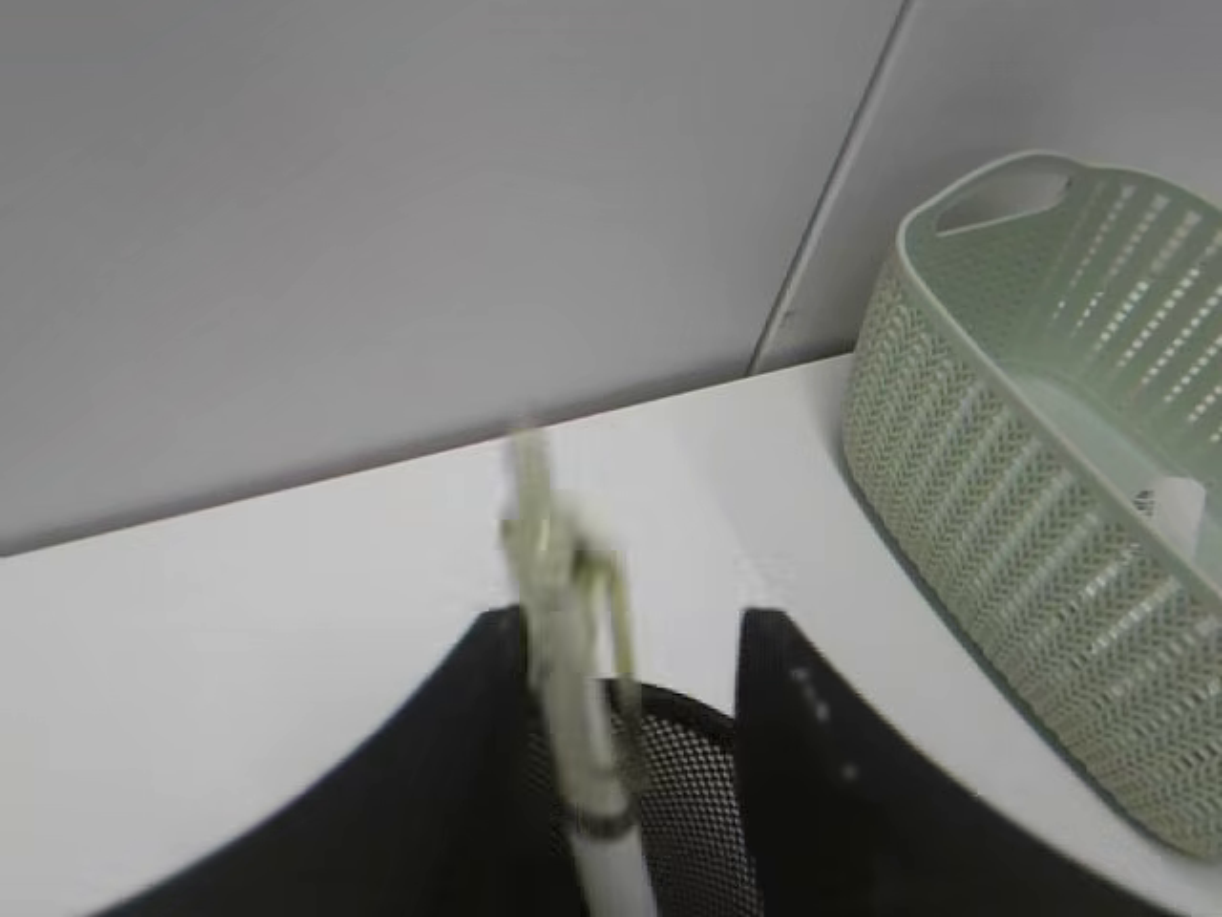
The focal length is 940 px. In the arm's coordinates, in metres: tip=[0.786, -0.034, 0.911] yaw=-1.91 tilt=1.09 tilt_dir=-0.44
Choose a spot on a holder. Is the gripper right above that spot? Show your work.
Holder: pixel (697, 812)
Where the gripper would land: below the picture
Gap right in the picture: about 0.024 m
Gap up in the picture: about 0.006 m
Picture right, in the arm's axes = (cos(yaw), sin(yaw)) = (cos(-1.91), sin(-1.91)) = (-0.333, -0.943)
Picture up, in the arm's axes = (-sin(yaw), cos(yaw)) = (0.943, -0.333)
Move = gap right * picture right + gap up * picture up = 0.024 * (-0.333, -0.943) + 0.006 * (0.943, -0.333) = (-0.002, -0.025) m
Target = tip + move = (0.786, -0.034) + (-0.002, -0.025) = (0.784, -0.059) m
Distance to move = sqrt((-0.002)^2 + (-0.025)^2) = 0.025 m
Lined up (within 0.02 m)? 0.025 >= 0.02, so no
